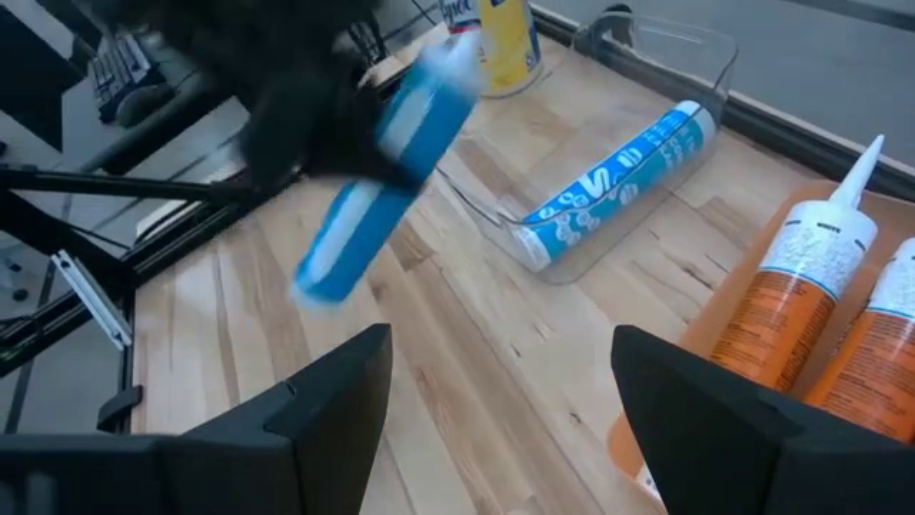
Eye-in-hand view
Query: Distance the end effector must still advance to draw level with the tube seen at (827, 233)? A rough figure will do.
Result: 7 in
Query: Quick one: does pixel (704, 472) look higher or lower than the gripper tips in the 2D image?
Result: lower
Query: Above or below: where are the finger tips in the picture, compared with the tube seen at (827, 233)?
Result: below
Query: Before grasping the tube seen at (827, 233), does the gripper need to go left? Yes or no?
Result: no
